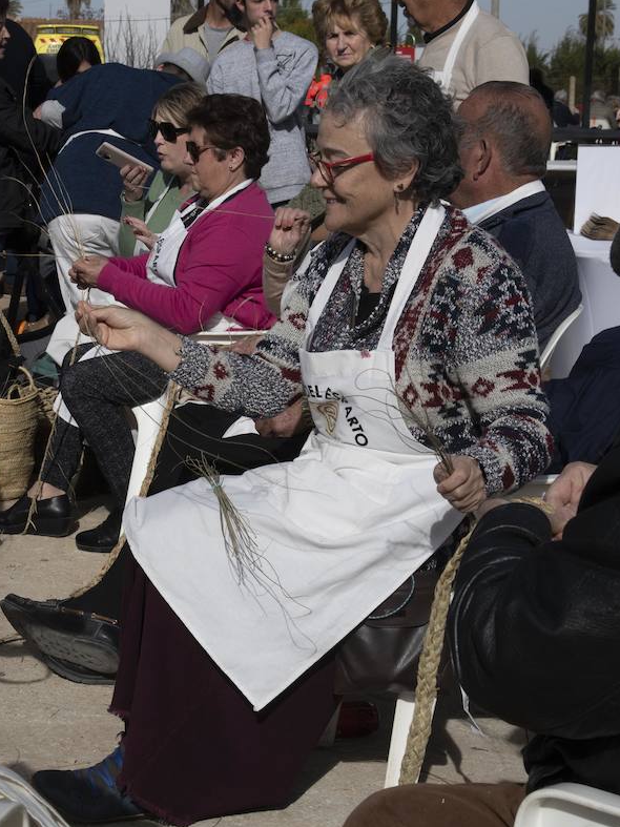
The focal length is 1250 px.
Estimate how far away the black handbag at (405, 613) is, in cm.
270.1
